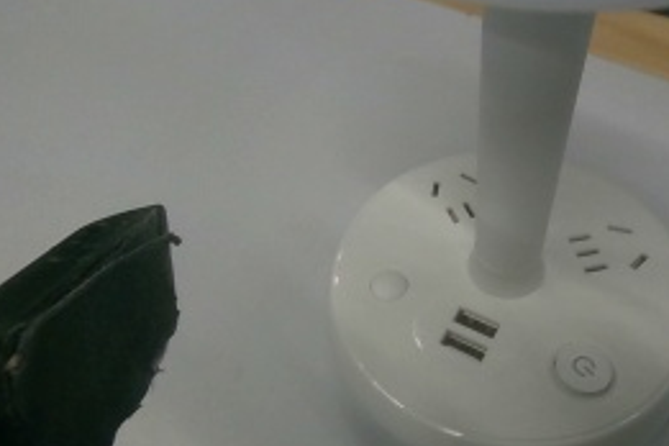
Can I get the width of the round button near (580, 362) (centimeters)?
1.6 cm
